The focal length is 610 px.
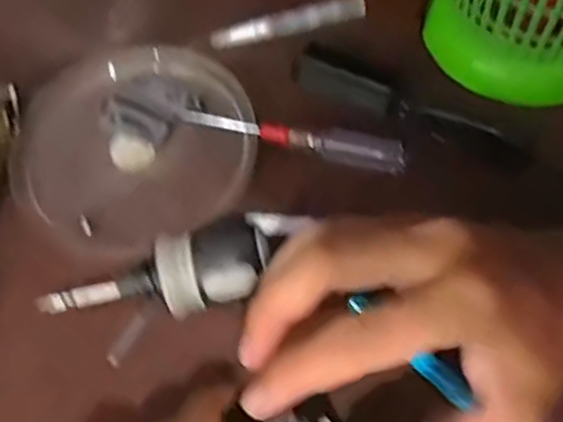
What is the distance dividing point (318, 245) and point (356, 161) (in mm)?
121

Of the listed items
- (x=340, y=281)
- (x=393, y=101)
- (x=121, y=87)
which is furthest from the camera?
(x=121, y=87)

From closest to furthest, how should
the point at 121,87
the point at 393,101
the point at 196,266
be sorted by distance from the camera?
the point at 196,266 → the point at 393,101 → the point at 121,87

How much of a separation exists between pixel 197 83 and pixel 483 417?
0.240 metres

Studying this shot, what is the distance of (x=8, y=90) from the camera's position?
1.142ft

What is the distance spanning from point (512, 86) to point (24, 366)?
0.301 metres

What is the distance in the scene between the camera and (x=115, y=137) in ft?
1.154

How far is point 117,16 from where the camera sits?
0.367 m

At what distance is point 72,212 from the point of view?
0.334 metres

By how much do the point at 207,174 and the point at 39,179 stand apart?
0.308 ft

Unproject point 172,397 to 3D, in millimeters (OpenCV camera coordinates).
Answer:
(-49, 83, 278)

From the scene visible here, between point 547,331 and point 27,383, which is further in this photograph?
point 27,383

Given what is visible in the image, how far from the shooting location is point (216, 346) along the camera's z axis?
0.939 feet

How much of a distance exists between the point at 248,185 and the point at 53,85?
139 millimetres

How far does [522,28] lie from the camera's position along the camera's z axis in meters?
0.310

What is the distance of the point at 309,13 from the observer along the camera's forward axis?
374 millimetres

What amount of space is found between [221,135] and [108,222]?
7.7 centimetres

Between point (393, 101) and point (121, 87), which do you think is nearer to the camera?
point (393, 101)

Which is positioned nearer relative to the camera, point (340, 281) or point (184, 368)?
point (340, 281)

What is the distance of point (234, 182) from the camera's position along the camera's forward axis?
0.336 m

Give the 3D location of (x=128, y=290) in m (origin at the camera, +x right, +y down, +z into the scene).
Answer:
(-0.071, 0.037, 0.288)

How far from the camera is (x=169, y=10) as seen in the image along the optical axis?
37.6 cm

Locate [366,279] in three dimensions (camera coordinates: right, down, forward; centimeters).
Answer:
(2.9, 2.3, 20.9)
